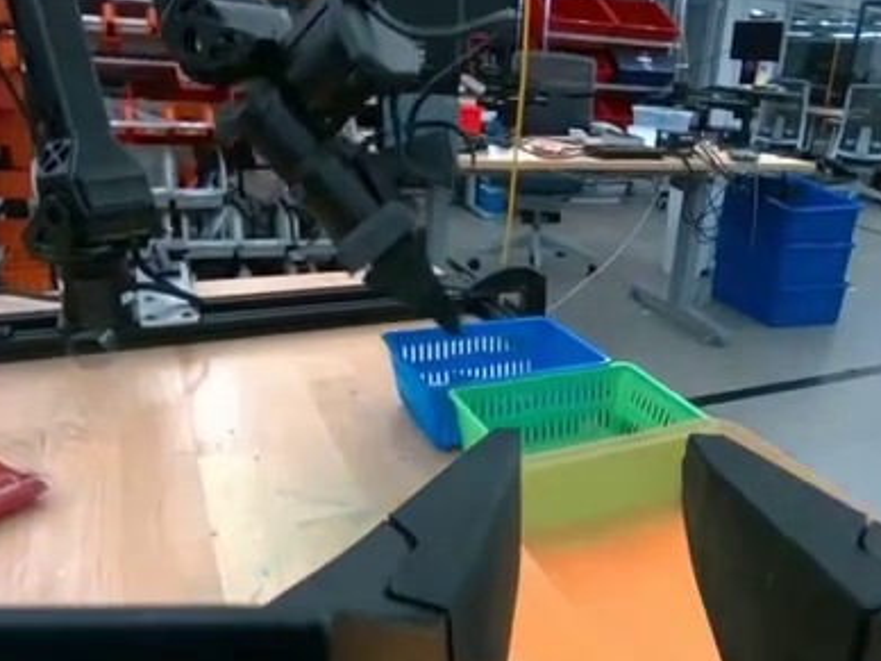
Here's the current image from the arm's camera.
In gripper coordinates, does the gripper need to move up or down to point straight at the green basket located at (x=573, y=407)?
down
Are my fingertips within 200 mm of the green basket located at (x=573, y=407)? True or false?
false
